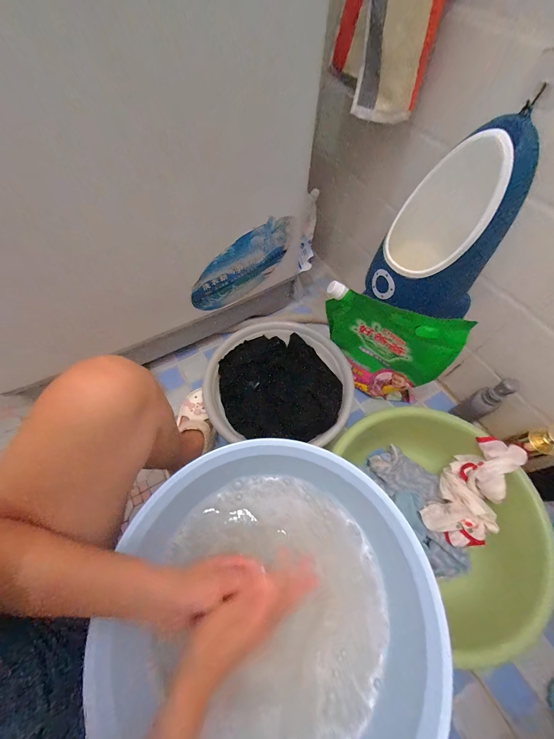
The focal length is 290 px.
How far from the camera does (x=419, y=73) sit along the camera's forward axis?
0.494m

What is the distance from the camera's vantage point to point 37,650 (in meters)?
0.300

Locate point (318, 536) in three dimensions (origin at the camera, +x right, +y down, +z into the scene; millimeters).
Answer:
(65, 259, 448)

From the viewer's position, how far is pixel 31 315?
559mm

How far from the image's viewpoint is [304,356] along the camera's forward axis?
2.524ft

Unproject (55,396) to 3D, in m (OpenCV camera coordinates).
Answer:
(-0.232, 0.028, 0.303)

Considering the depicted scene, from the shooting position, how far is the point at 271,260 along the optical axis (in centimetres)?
72.8

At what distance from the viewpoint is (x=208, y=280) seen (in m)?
0.658

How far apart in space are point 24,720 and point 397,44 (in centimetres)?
98.7

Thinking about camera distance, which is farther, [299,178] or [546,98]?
[299,178]

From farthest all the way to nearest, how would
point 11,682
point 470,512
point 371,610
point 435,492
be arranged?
point 435,492
point 470,512
point 371,610
point 11,682

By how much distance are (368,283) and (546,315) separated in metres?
0.360

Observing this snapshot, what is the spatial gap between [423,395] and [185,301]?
0.673m

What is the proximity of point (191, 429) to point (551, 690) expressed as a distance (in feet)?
2.764

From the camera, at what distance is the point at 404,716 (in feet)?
1.046

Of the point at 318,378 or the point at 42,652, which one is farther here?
the point at 318,378

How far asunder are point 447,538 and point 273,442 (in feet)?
1.471

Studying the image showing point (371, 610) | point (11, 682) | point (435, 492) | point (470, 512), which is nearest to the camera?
point (11, 682)

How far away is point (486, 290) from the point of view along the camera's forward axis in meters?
0.615

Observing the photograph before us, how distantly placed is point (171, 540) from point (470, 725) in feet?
2.270

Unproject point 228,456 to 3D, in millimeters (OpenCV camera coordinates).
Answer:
(-70, 126, 419)

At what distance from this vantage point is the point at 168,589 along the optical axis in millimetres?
298

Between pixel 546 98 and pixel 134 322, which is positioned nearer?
pixel 546 98
